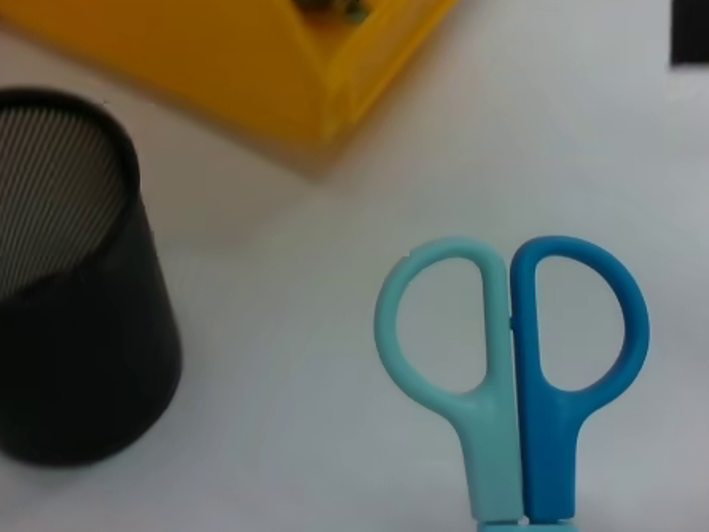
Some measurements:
Check whether the distance from the camera to the spot at column 612, row 126 exceeds 21 centimetres. yes
Depth to the spot at column 574, row 50, please. Roughly is fine. Write numbers in words. forty-six centimetres
Say whether the spot at column 316, row 233 is located less than 59 centimetres from the camera that shot this. yes
dist the spot at column 230, row 520 to the spot at column 418, row 457? Roughly is fine. Write numbers in words. seven centimetres
how far away is the spot at column 418, row 457 from the camera in this shot
Roughly is fine. Write numbers in words. thirty-four centimetres
